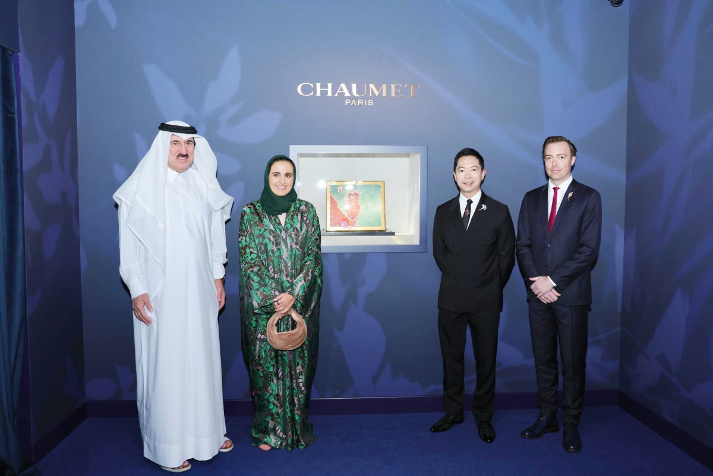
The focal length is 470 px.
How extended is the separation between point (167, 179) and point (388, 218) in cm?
170

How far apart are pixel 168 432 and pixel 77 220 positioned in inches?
65.1

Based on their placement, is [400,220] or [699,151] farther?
[400,220]

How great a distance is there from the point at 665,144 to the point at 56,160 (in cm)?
402

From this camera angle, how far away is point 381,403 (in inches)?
137

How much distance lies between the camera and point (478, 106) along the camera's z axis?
11.2ft

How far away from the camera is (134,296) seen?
2697mm

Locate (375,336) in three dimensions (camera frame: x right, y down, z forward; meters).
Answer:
(0.14, 0.73, 3.48)

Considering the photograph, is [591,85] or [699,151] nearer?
[699,151]

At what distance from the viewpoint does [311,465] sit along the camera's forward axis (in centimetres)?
274

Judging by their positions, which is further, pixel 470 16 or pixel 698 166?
pixel 470 16

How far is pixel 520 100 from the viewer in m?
3.44

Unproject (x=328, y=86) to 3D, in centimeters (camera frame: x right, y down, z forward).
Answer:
(-20, -110, 337)

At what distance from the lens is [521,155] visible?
346cm

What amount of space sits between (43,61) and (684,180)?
4.09 metres

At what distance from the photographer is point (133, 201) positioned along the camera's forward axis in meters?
2.63

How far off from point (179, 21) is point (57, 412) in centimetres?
276

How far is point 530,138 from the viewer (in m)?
3.46

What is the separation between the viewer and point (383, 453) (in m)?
2.90

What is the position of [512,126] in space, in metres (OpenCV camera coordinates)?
(1.15, -0.82, 3.45)

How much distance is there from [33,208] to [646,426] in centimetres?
424
